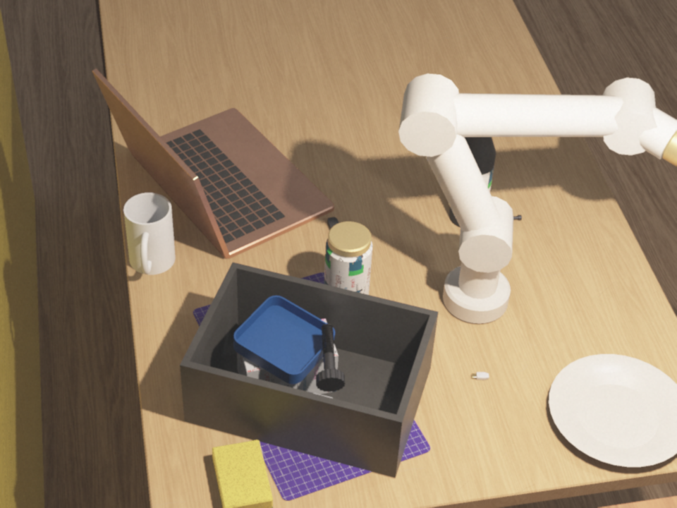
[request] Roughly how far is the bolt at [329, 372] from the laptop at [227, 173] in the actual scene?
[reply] My estimate is 55 centimetres.
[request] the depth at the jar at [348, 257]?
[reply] Around 177 centimetres.
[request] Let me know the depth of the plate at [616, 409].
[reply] Roughly 175 centimetres from the viewpoint.
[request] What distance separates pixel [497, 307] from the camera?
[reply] Close to 184 centimetres.
